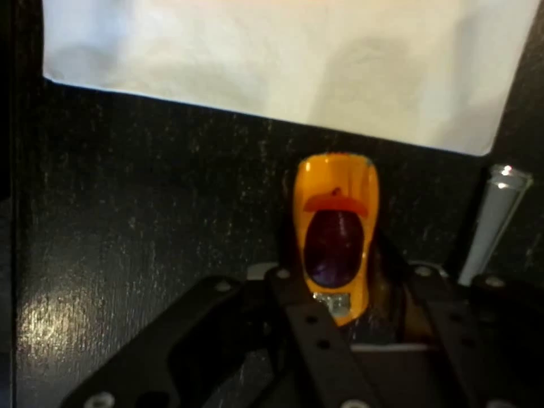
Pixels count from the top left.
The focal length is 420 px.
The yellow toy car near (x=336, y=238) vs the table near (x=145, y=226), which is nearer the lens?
yellow toy car
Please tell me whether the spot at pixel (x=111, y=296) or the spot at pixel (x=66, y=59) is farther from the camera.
spot at pixel (x=111, y=296)
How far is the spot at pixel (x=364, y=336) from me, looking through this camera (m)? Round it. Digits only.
0.19
